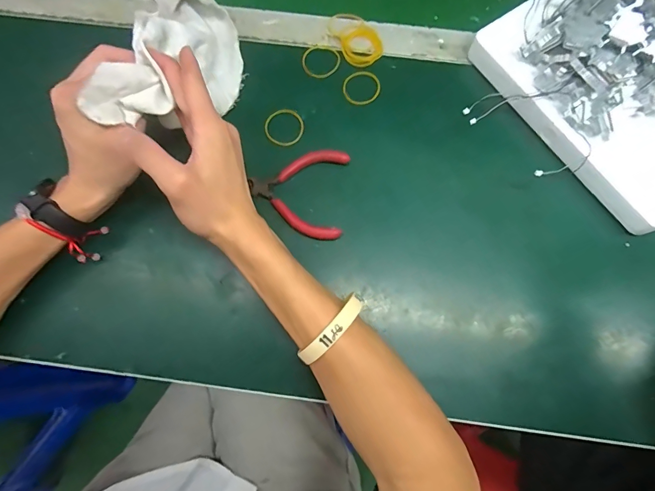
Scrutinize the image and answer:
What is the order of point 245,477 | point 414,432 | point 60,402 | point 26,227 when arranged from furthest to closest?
point 60,402
point 245,477
point 26,227
point 414,432

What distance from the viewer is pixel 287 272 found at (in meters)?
0.286

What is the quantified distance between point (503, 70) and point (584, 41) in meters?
0.070

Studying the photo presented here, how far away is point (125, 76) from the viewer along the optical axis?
0.941ft

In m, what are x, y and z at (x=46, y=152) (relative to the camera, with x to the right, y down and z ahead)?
(-0.336, -0.111, 0.455)

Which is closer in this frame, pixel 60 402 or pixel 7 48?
pixel 7 48

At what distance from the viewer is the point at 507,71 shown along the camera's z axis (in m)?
0.376

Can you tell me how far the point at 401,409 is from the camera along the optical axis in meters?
0.264

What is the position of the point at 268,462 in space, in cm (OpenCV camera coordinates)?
(-6.7, 24.7, 42.5)

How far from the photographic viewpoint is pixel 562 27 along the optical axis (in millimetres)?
334

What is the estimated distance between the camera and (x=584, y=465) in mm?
463

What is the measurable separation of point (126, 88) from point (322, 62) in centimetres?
19.6

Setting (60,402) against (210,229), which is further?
(60,402)

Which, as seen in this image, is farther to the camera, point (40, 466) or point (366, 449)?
point (40, 466)

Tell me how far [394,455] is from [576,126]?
1.083ft

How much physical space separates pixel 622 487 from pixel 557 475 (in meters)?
0.076

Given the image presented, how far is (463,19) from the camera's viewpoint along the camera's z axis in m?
0.417

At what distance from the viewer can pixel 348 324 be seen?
0.275 metres

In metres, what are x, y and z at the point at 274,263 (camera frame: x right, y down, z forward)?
(-0.041, 0.014, 0.284)

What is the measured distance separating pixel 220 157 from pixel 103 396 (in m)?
0.887

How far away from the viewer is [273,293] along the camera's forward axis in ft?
0.934

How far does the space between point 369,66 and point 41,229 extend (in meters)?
0.341

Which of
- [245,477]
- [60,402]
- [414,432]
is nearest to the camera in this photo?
[414,432]
